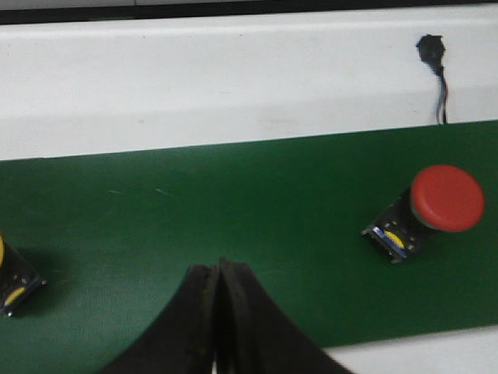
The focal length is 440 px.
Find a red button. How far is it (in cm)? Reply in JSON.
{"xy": [446, 193], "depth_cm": 24.6}
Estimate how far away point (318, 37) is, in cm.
45.0
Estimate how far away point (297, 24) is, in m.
0.46
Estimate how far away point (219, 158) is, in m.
0.32
